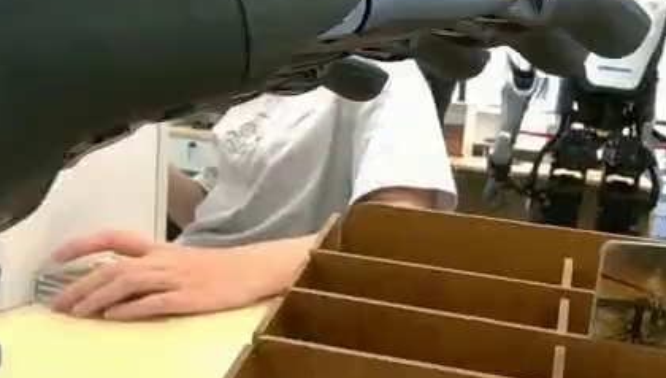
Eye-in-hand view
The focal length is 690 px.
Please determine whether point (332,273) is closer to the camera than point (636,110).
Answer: yes
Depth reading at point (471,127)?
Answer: around 8.4 ft
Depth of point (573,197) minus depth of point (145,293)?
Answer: around 5.1 ft
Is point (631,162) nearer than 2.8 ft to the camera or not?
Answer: no
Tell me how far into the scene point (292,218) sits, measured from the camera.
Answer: around 2.6 ft
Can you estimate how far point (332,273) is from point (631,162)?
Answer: around 6.5 ft
